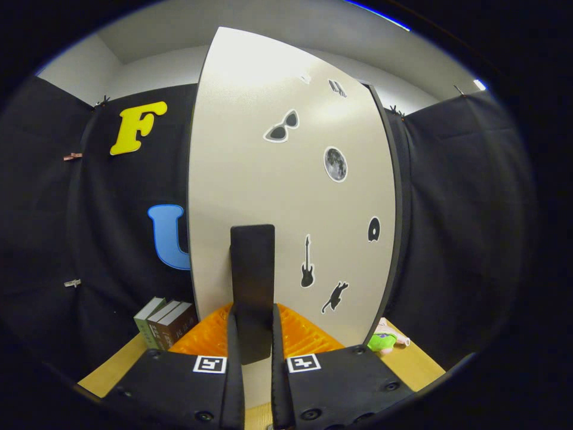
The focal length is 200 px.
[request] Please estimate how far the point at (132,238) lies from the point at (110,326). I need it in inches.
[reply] roughly 25.4 in
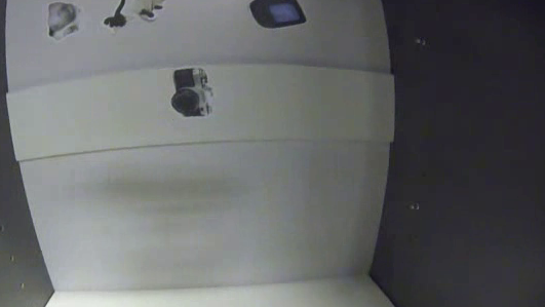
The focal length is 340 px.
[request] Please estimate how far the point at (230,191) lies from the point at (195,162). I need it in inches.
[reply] roughly 1.6 in
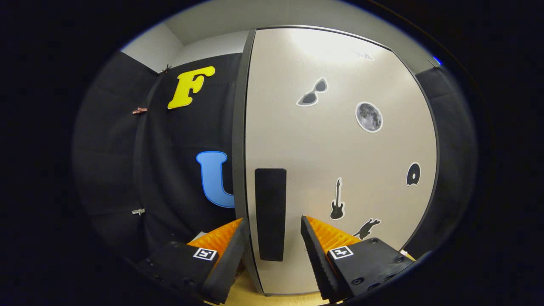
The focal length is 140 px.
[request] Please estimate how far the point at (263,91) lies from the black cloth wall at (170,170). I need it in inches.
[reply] roughly 31.1 in
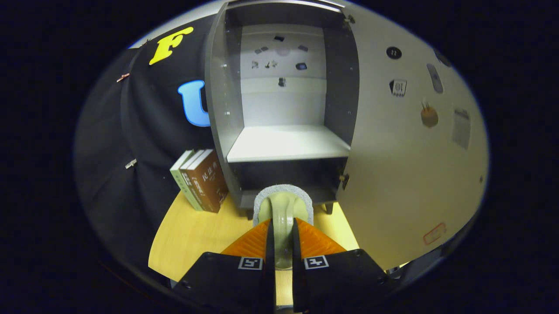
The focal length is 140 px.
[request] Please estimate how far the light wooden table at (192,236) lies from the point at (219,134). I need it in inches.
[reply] roughly 18.9 in
